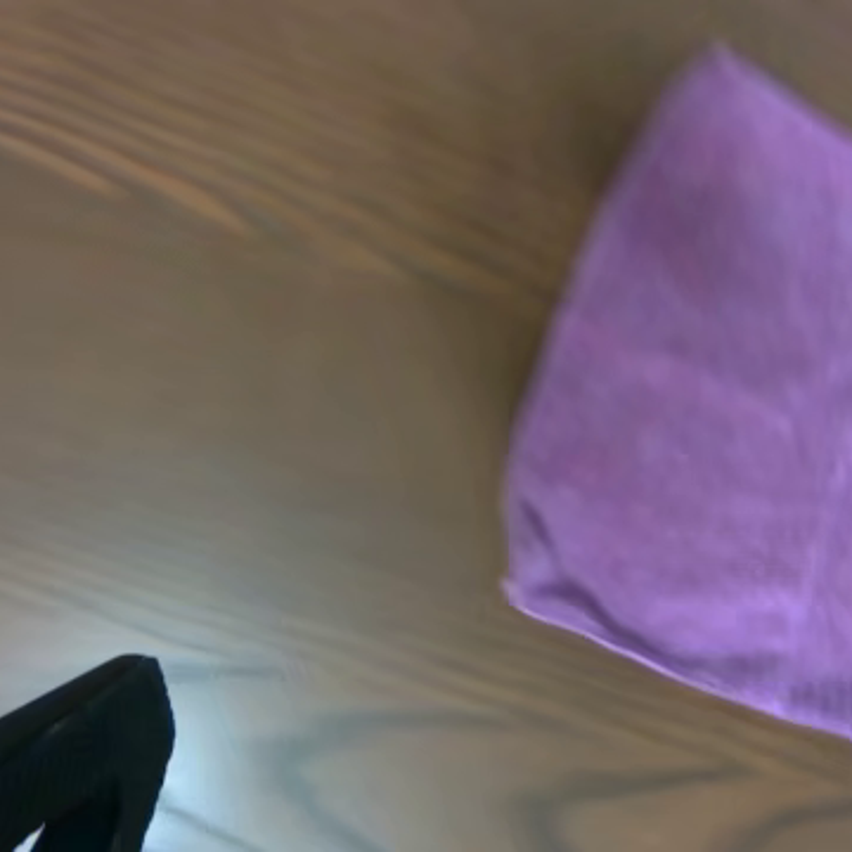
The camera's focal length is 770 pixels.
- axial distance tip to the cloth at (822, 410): 28 centimeters
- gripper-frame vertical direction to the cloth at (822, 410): Down
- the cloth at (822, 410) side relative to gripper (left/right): Right
